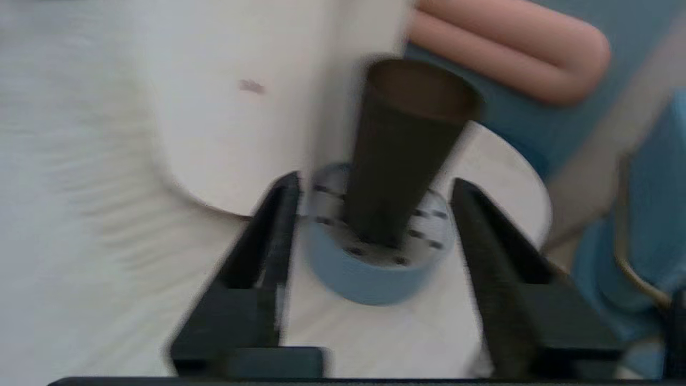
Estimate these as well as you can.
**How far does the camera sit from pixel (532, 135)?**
44.1 inches.

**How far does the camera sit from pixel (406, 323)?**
10.7 inches.

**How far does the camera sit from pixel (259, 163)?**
10.2 inches.

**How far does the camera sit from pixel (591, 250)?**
35.3 inches.

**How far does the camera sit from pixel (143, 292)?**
10.2 inches.

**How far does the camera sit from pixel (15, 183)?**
12.4 inches.

